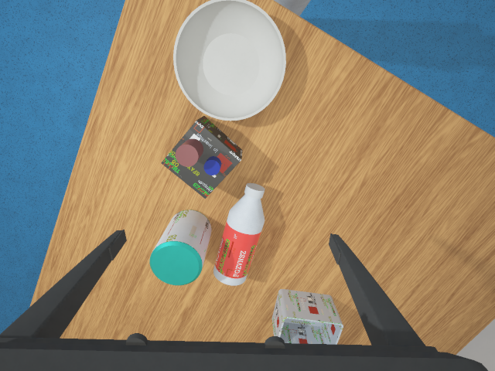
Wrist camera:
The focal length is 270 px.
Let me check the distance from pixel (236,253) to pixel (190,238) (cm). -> 8.3 cm.
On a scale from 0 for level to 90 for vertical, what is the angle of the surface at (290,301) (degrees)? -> 90 deg.
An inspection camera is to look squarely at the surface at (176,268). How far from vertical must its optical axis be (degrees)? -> 0 deg.
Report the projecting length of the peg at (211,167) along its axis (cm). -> 2.0 cm.
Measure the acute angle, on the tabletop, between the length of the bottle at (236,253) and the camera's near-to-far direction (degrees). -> 15 deg.
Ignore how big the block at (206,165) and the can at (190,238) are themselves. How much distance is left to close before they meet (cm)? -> 5.4 cm.
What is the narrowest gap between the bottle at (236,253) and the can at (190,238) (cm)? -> 1.9 cm.
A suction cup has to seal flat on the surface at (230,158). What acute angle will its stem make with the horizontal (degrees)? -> 90 deg.
